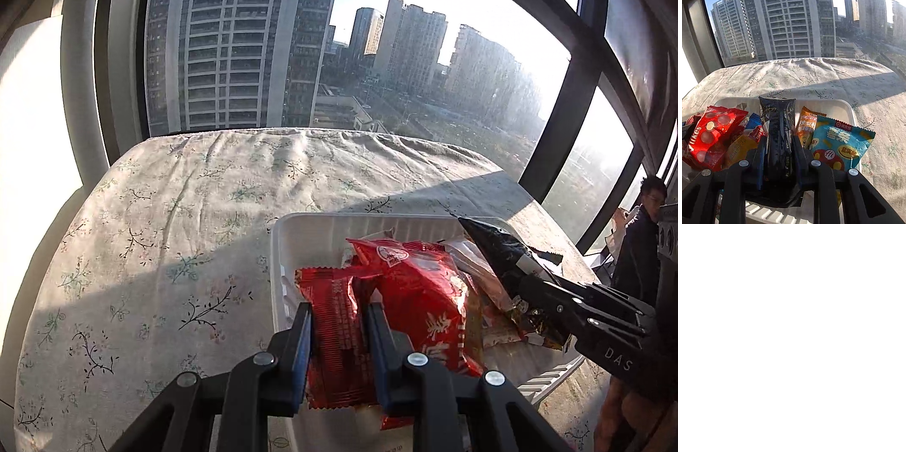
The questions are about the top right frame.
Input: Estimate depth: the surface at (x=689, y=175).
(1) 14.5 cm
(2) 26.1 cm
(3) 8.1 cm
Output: (1) 14.5 cm
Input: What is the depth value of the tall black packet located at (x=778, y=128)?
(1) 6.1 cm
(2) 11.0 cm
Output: (2) 11.0 cm
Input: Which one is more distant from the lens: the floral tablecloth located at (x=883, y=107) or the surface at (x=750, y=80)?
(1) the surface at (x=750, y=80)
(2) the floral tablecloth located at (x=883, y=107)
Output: (1) the surface at (x=750, y=80)
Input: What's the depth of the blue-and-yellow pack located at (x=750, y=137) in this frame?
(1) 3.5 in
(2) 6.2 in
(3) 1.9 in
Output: (2) 6.2 in
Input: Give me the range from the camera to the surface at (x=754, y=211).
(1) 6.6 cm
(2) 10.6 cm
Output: (2) 10.6 cm
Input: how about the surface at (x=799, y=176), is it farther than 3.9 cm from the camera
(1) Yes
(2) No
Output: (1) Yes
